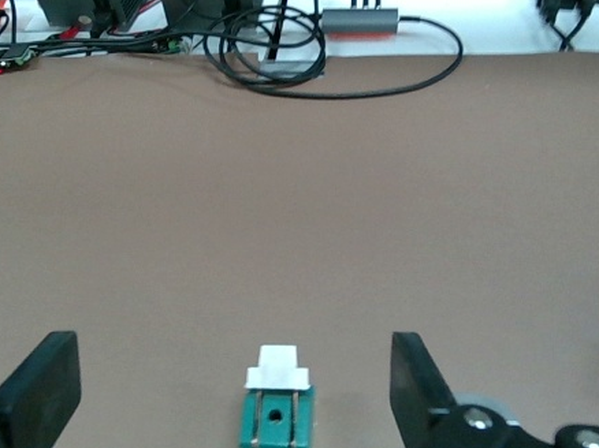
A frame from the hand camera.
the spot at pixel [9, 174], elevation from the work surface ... 0 cm
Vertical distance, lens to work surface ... 37 cm
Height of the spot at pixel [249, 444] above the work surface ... 4 cm
